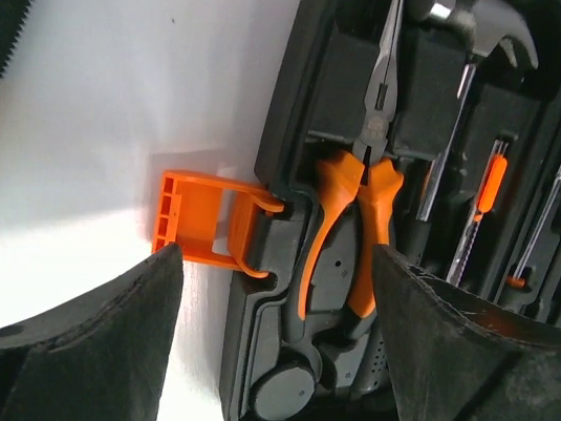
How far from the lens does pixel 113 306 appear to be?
91mm

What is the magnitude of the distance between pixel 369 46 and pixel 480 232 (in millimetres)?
128

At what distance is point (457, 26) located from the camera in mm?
172

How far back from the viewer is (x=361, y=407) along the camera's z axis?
23.9 centimetres

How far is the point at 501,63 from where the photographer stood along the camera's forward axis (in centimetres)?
19.1

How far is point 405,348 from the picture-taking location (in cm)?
11.0

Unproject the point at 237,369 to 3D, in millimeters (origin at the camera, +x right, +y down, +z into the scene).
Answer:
(-19, 68, 177)

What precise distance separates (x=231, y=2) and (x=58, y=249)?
0.382 feet

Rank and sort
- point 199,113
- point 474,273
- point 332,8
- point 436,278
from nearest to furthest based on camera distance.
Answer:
point 436,278 → point 332,8 → point 199,113 → point 474,273

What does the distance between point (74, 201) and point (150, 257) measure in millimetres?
48

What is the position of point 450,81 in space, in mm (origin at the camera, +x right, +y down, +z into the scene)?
(75, -57, 177)

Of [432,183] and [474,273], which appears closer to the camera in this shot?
[432,183]

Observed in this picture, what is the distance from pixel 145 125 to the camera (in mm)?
156

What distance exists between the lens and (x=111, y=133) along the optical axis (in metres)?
0.15

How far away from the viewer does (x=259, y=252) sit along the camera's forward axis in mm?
161

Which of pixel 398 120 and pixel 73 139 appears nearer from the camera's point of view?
pixel 73 139

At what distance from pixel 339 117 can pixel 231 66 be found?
1.88 inches

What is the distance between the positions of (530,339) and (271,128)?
0.386 ft

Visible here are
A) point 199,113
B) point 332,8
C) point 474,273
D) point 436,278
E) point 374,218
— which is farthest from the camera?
point 474,273

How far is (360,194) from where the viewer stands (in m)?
0.18

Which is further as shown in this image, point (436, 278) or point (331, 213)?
point (331, 213)

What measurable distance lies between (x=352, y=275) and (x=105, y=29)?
0.483 ft

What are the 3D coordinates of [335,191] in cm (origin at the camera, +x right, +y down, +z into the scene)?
(2.3, -0.8, 17.1)
